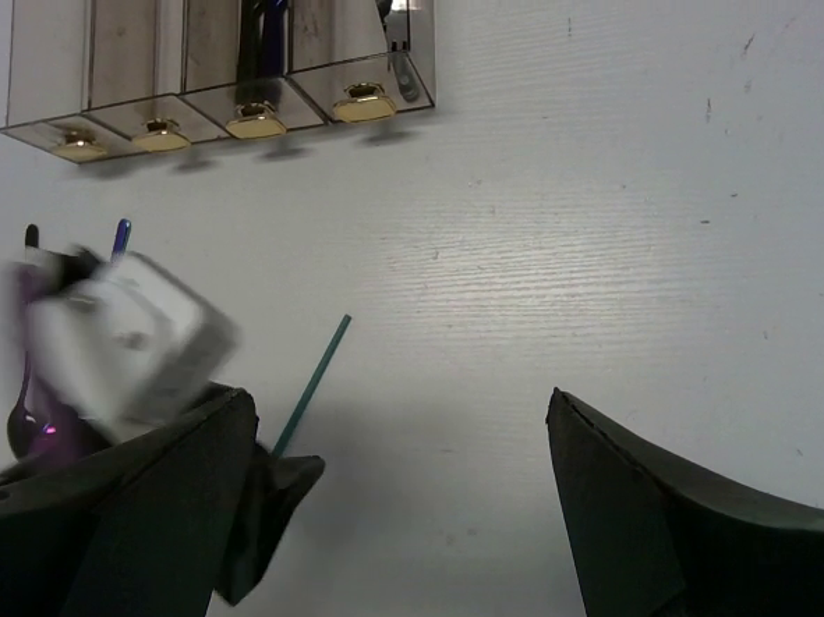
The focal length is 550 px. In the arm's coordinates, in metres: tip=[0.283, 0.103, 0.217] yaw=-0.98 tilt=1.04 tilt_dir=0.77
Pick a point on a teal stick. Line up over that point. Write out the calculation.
Teal stick: at (294, 418)
Spot straight below the gripper: (509, 407)
Gap right in the image ≈ -0.150 m
Gap up in the image ≈ -0.009 m
Image right, in the arm's axes = (cos(yaw), sin(yaw)) = (cos(-0.98), sin(-0.98)) = (0.557, -0.830)
Image up, in the arm's axes = (-sin(yaw), cos(yaw)) = (0.830, 0.557)
Move = gap right × image right + gap up × image up = -0.150 × (0.557, -0.830) + (-0.009) × (0.830, 0.557) = (-0.091, 0.119) m
New position = tip + move = (0.283, 0.103) + (-0.091, 0.119) = (0.192, 0.222) m
Distance to move = √((-0.091)² + 0.119²) = 0.150 m
Lined up already (within 0.02 m)? 0.150 ≥ 0.02, so no
